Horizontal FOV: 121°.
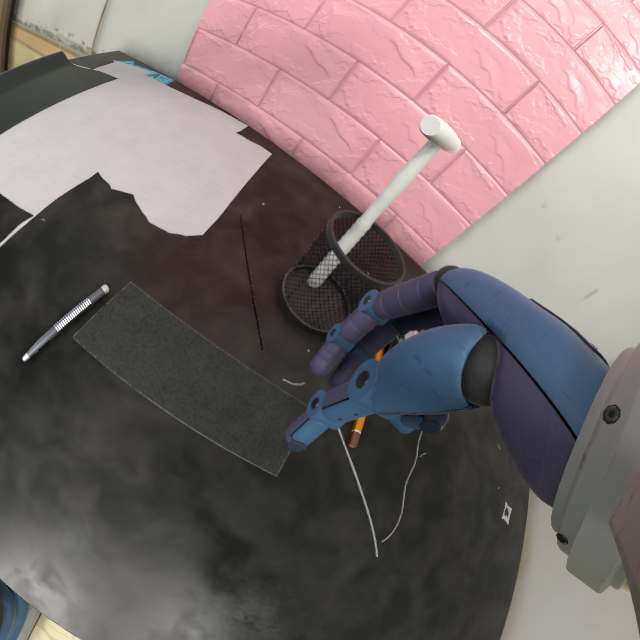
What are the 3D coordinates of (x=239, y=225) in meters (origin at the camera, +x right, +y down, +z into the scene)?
(-0.090, -0.105, 0.319)

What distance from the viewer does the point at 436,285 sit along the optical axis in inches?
5.10

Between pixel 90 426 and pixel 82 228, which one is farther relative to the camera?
pixel 82 228

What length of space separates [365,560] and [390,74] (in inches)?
22.36

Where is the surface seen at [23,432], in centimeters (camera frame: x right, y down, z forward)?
(-20.2, 7.7, 12.5)

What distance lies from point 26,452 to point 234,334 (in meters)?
0.198

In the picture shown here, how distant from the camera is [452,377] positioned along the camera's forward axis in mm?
81

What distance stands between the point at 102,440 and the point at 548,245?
1.954 ft

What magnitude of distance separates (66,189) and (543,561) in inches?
34.30

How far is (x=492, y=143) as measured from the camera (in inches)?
12.76

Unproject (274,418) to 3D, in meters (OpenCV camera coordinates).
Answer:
(-0.037, 0.081, 0.239)

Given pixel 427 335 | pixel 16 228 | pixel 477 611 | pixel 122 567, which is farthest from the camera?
pixel 477 611

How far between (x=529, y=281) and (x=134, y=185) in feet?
1.942

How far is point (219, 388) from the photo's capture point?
22.6cm

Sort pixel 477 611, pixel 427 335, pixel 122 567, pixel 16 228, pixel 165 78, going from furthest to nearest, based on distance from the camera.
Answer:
pixel 165 78, pixel 477 611, pixel 16 228, pixel 122 567, pixel 427 335

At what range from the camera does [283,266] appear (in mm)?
325

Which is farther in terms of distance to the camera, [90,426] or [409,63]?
[409,63]

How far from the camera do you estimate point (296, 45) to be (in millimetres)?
323

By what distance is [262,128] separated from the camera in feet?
1.443

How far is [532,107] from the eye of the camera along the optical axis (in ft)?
0.862

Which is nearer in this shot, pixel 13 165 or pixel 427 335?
pixel 427 335

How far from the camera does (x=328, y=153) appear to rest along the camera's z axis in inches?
17.09

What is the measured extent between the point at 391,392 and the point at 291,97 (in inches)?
18.73
